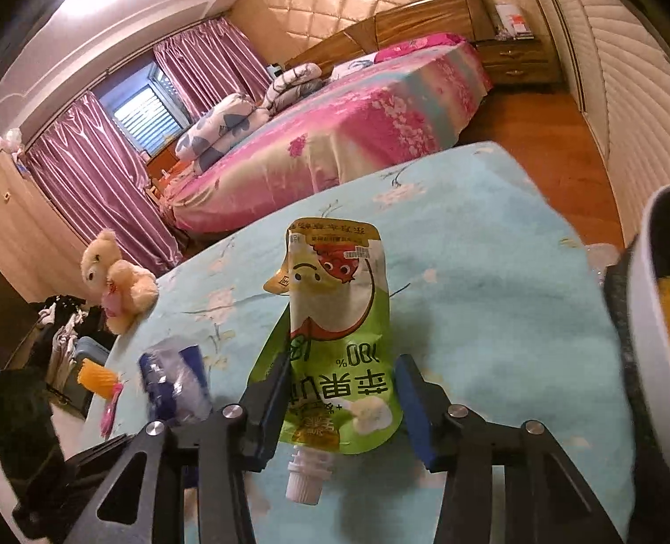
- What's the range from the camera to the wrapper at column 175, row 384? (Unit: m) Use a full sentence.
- The estimated depth of the wrapper at column 175, row 384 from the camera is 0.134 metres.
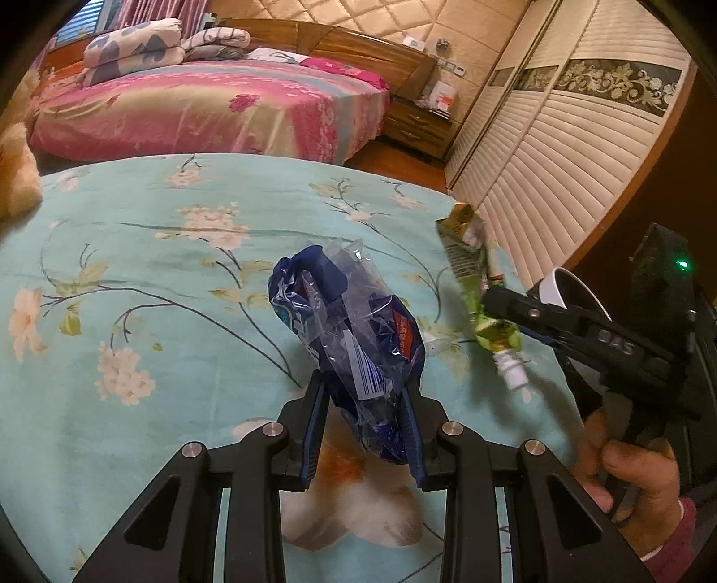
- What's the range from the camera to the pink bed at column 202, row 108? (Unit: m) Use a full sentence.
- The estimated depth of the pink bed at column 202, row 108 from the camera is 0.433 metres.
